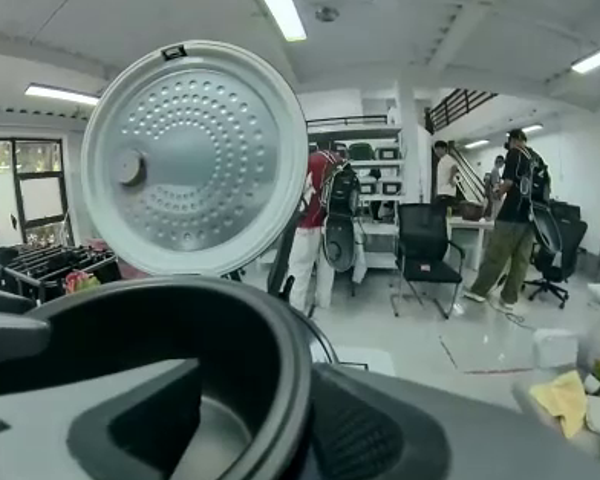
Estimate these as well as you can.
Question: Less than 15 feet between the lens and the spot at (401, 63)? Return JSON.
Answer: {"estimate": true}

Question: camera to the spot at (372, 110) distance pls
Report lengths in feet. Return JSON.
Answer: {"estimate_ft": 12.3}

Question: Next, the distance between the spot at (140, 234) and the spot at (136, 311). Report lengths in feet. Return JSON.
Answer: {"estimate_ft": 0.4}

